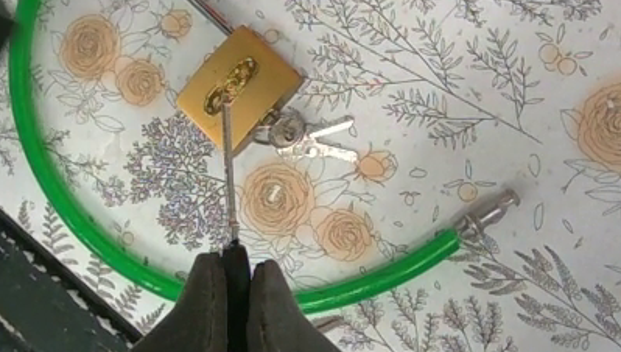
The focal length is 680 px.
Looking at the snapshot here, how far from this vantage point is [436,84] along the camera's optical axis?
348 mm

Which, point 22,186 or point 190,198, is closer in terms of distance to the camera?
point 190,198

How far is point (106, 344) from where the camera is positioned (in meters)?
0.378

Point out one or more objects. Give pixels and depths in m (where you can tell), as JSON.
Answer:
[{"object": "key", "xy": [231, 172]}, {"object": "brass padlock", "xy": [240, 86], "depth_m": 0.353}]

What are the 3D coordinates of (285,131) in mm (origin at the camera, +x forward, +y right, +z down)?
(356, -14, -23)

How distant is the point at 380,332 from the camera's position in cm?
34.6

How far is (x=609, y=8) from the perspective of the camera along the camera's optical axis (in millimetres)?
333

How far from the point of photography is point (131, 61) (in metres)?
0.386

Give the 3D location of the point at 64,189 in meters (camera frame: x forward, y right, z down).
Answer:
(0.384, -0.145, 0.008)

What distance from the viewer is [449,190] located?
1.127ft

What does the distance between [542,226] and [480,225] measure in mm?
30

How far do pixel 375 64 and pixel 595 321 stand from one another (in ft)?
0.534

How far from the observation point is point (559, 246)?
13.04 inches

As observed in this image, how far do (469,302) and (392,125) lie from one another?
0.315ft

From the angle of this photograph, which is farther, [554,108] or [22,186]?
[22,186]

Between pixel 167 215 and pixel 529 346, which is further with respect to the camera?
pixel 167 215

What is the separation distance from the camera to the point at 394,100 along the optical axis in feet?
1.156

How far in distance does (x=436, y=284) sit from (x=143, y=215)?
16.5 centimetres
